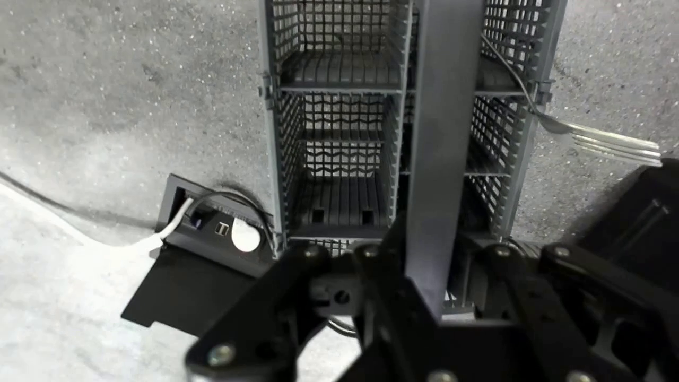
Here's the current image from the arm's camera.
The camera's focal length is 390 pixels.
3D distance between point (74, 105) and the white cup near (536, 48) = Can't see any white cup
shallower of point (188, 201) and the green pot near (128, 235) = Not in view
